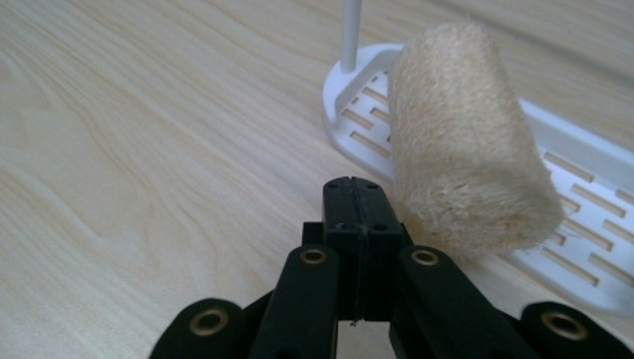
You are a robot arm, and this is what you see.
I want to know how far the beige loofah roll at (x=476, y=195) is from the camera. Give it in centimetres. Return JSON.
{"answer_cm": 9.7}
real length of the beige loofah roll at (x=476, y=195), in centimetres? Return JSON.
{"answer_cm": 8.5}
